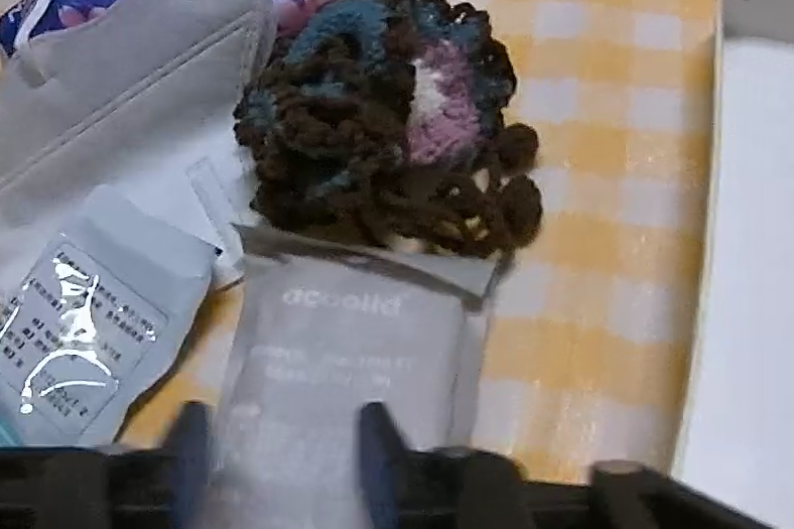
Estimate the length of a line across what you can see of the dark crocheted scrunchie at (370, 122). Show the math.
Physical size ≈ 9.4 cm
Edges: (242, 99), (532, 129)
Size in pixels = √((532 − 242)² + (129 − 99)²) = 292 px
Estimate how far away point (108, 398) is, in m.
0.218
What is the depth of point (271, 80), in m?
0.234
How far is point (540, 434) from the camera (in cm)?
18.7
